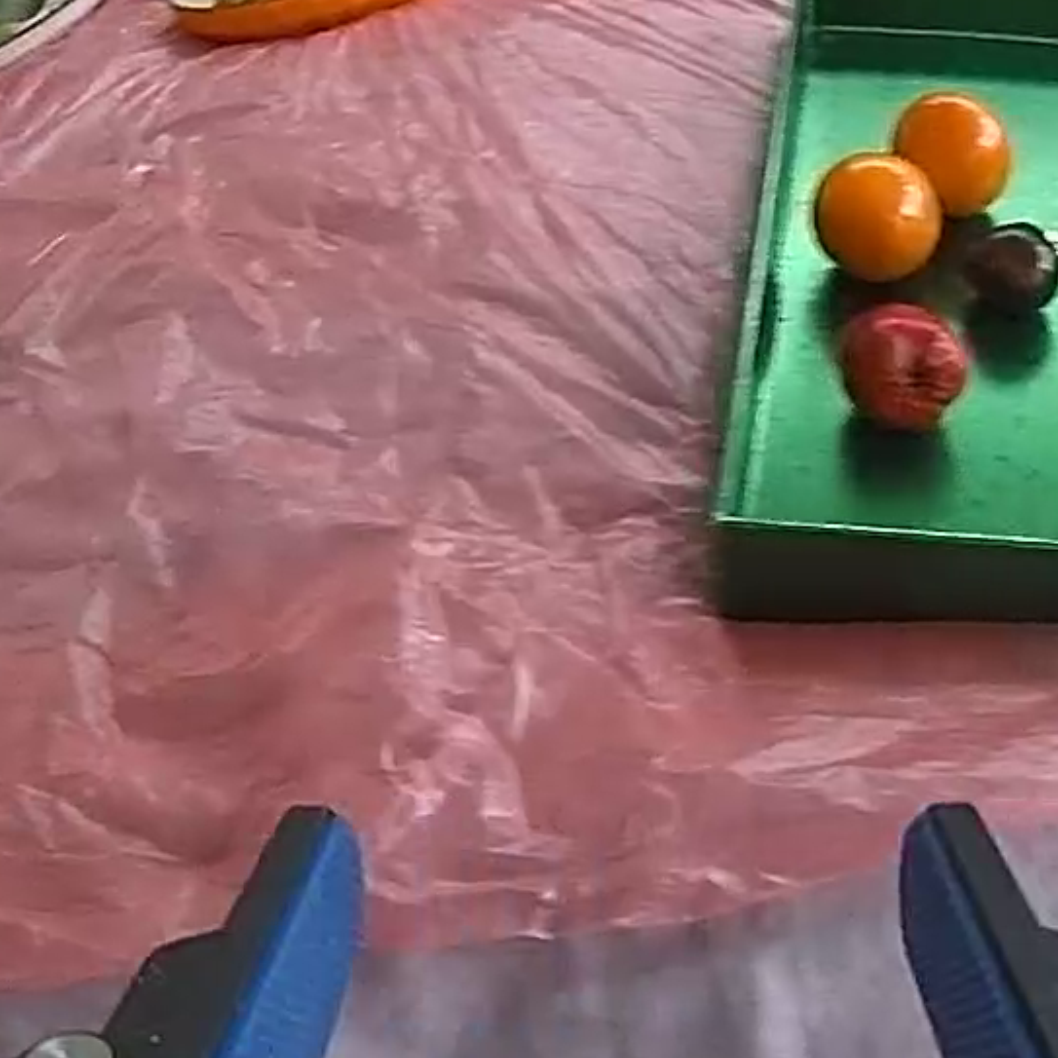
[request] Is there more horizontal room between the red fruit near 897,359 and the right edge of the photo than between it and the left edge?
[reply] no
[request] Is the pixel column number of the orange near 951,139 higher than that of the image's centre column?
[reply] yes
